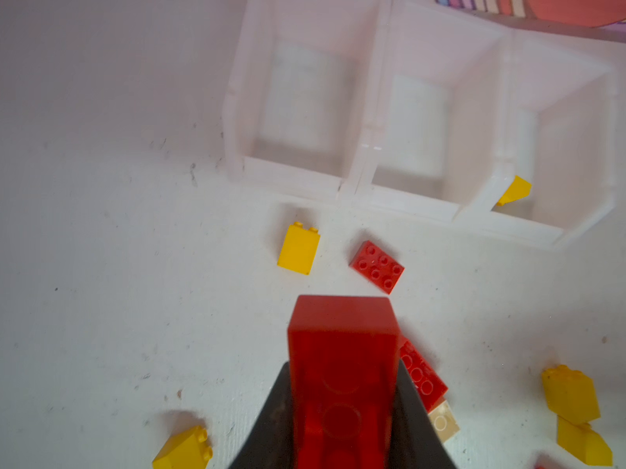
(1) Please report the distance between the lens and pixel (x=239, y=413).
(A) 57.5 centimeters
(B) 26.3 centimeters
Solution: B
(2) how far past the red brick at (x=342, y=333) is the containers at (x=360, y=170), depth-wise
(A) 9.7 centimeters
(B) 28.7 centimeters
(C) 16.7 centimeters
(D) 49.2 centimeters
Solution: C
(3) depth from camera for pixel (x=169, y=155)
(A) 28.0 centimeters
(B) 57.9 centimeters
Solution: A
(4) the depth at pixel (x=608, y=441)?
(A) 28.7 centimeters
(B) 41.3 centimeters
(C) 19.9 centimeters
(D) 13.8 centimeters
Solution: A
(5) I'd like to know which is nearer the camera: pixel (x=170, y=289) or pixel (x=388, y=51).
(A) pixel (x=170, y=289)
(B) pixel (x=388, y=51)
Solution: B
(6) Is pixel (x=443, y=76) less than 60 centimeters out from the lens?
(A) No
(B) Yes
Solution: B
